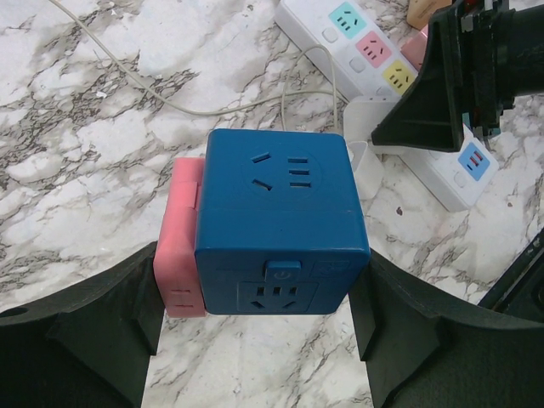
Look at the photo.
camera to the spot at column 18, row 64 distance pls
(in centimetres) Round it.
28 cm.
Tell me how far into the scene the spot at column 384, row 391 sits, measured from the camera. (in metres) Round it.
0.10 m.
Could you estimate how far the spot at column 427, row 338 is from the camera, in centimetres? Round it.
7 cm.
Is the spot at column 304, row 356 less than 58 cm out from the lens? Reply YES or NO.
YES.
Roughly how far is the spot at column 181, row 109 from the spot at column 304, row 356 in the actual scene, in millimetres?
260 mm.
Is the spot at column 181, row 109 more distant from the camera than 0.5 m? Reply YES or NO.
NO.
